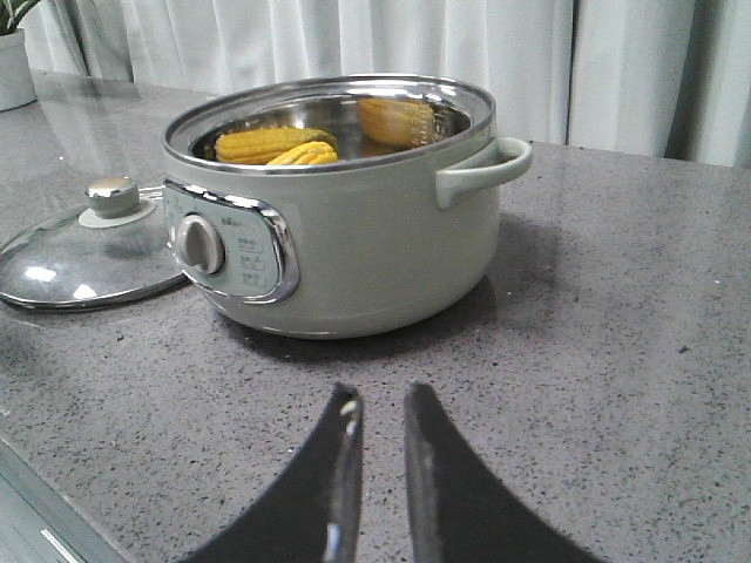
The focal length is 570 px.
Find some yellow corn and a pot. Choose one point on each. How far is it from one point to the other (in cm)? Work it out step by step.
Yellow corn: pixel (403, 123), depth: about 47.3 cm
Pot: pixel (358, 245), depth: about 34.4 cm
Gap in the image plane: about 11.0 cm
Depth gap = 47.3 - 34.4 = 12.9 cm
Distance = sqrt(gap in the image plane^2 + depth gap^2) = sqrt(11.0^2 + 12.9^2) = 17.0 cm
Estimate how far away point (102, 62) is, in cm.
122.3
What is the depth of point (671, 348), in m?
0.37
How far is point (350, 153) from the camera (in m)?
0.50
